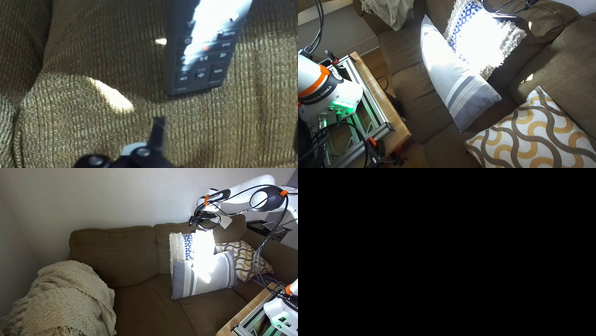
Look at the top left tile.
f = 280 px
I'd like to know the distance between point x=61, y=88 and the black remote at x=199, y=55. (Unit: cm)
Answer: The distance is about 12.5 cm.
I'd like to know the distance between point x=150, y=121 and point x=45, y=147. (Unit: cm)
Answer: The distance is about 9.0 cm.
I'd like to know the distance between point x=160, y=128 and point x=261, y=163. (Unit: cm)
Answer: The distance is about 11.7 cm.
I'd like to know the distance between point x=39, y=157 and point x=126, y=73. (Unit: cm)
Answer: The distance is about 10.2 cm.
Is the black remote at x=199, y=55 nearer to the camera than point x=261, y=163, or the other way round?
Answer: Pretty sure it's the black remote at x=199, y=55.
